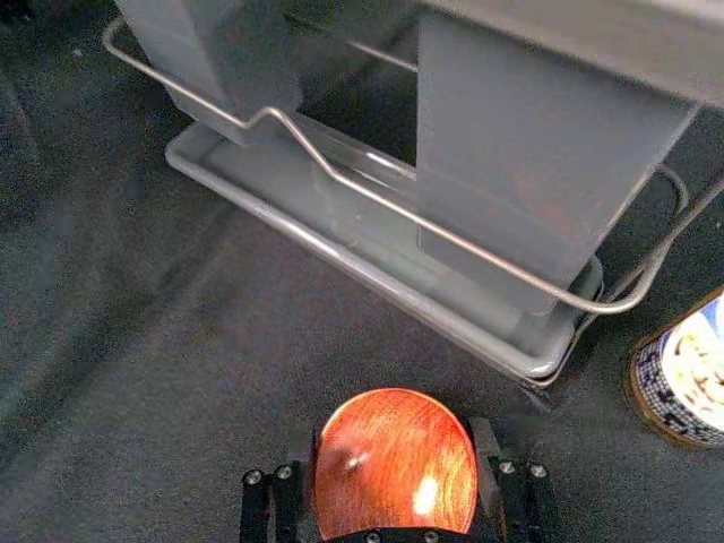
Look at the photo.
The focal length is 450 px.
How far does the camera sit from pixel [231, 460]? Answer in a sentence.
The distance between the camera and pixel [231, 460] comes out to 202 mm.
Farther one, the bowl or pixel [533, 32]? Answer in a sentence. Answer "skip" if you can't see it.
Comparing pixel [533, 32] and the bowl, the more distant object is the bowl.
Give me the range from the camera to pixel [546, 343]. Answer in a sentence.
The distance from the camera to pixel [546, 343] is 195 mm.
